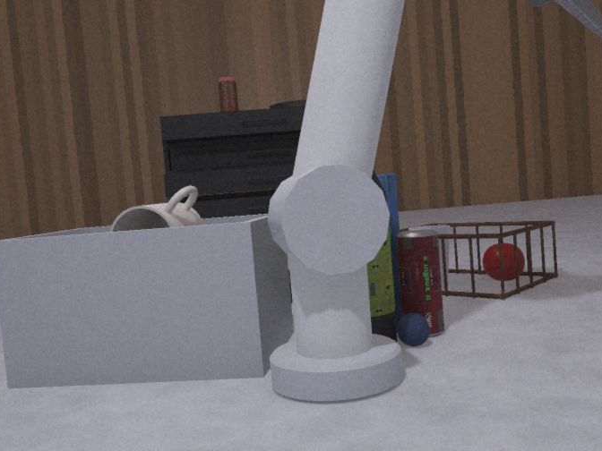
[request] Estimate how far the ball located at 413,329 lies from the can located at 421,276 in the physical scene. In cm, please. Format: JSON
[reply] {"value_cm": 7.5}
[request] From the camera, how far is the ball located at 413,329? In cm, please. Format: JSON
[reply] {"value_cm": 71.3}
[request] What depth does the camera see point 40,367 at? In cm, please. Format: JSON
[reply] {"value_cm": 70.1}
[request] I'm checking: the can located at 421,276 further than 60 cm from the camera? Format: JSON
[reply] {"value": true}
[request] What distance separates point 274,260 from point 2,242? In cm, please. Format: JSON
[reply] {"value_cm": 31.2}
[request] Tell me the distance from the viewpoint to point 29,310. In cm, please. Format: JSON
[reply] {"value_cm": 69.8}
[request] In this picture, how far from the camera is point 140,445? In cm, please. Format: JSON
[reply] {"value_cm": 50.9}
